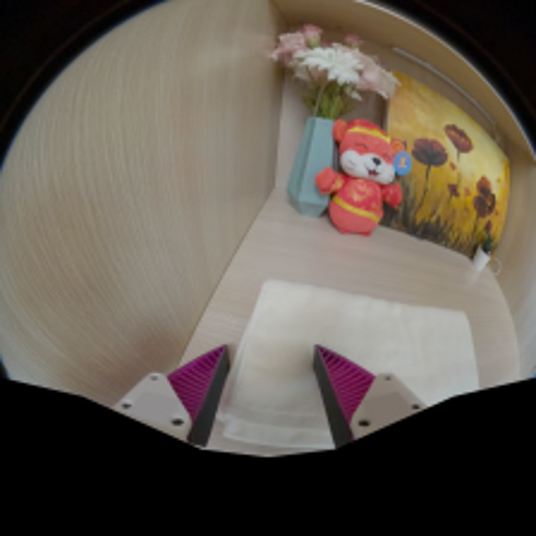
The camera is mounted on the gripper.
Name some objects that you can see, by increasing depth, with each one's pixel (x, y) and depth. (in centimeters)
1. white cloth: [271, 396], 16.7 cm
2. red plush tiger toy: [367, 154], 27.5 cm
3. blue vase: [317, 151], 31.6 cm

